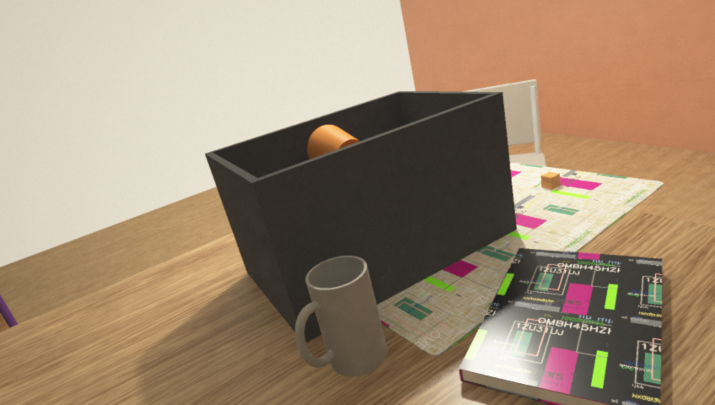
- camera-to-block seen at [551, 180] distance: 822 mm
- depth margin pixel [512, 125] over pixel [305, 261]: 1868 mm
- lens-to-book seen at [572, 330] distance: 466 mm
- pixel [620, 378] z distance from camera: 400 mm
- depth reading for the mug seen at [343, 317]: 472 mm
